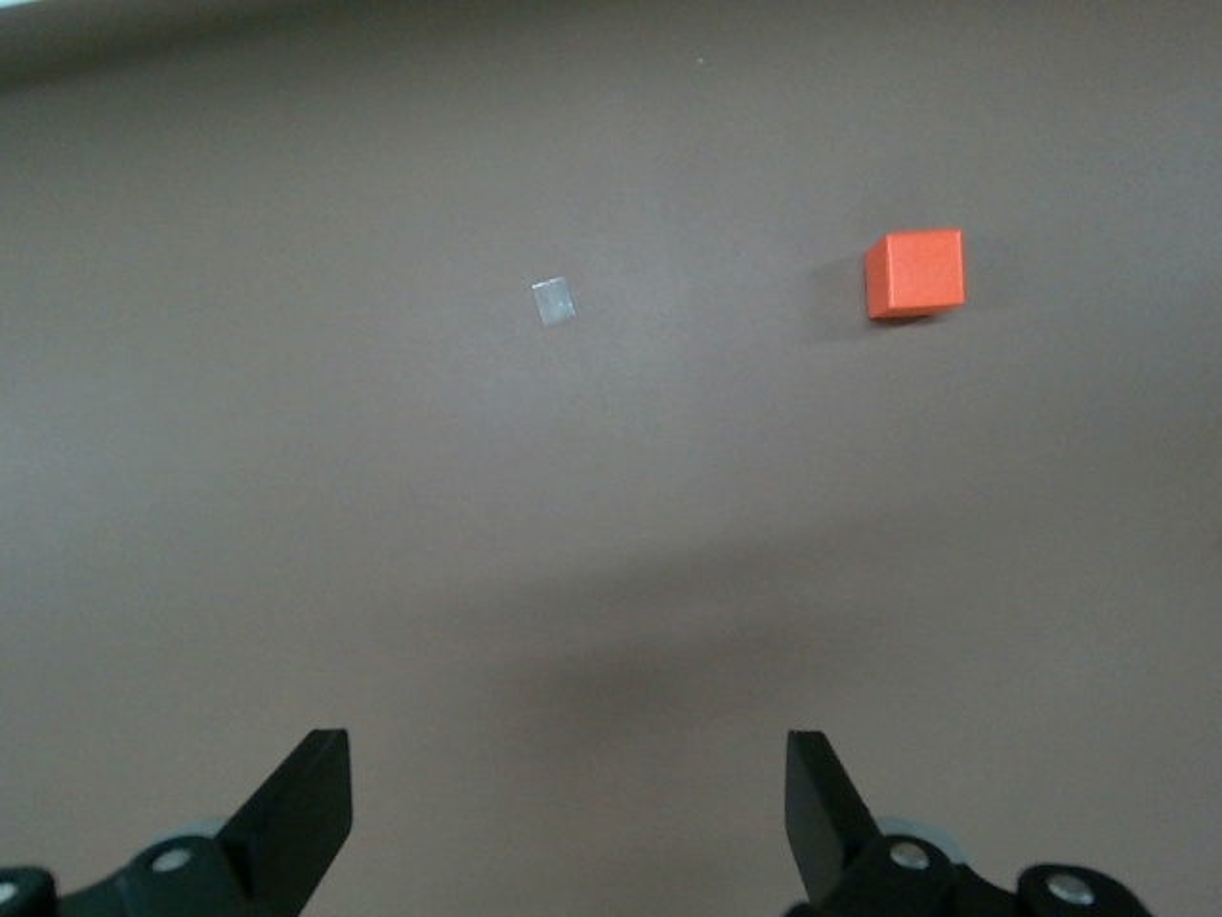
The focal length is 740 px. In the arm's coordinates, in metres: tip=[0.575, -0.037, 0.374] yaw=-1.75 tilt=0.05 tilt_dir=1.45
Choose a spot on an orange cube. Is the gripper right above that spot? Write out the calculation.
Orange cube: pixel (915, 274)
Spot straight below the gripper: (628, 503)
Gap right in the picture ≈ 0.191 m
Gap up in the picture ≈ 0.154 m
Picture right, in the arm's axes = (cos(yaw), sin(yaw)) = (cos(-1.75), sin(-1.75)) = (-0.178, -0.984)
Picture up, in the arm's axes = (-sin(yaw), cos(yaw)) = (0.984, -0.178)
Move = gap right × picture right + gap up × picture up = 0.191 × (-0.178, -0.984) + 0.154 × (0.984, -0.178) = (0.118, -0.215) m
Goal = tip + move = (0.575, -0.037) + (0.118, -0.215) = (0.693, -0.252) m
Distance to move = √(0.118² + (-0.215)²) = 0.245 m
Lined up (within 0.02 m)? 0.245 ≥ 0.02, so no
